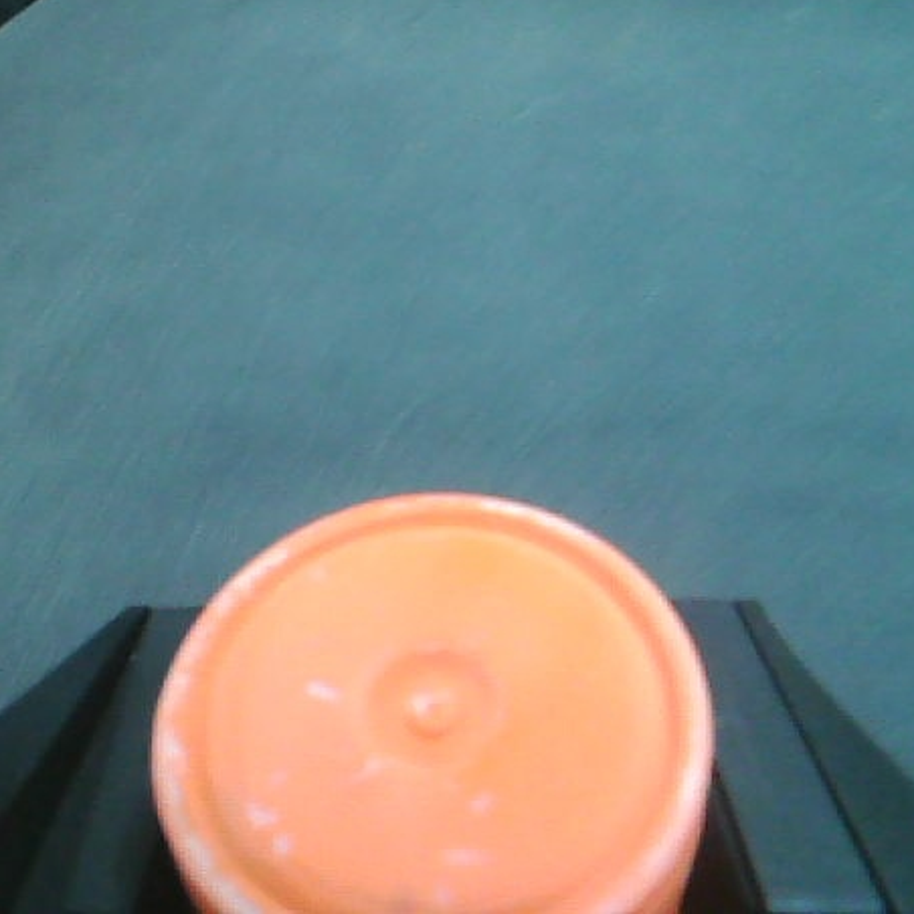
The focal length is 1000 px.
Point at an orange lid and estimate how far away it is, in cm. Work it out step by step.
Location: (437, 706)
Endpoints: (160, 704), (708, 704)
Span in the image = 708 - 160 = 548 px
True span: about 4.6 cm
Depth = focal length * true span / span in the image = 1000 * 4.6 / 548 = 8.4 cm
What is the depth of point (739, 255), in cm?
36.0
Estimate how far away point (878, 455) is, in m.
0.284
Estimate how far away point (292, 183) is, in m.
0.392
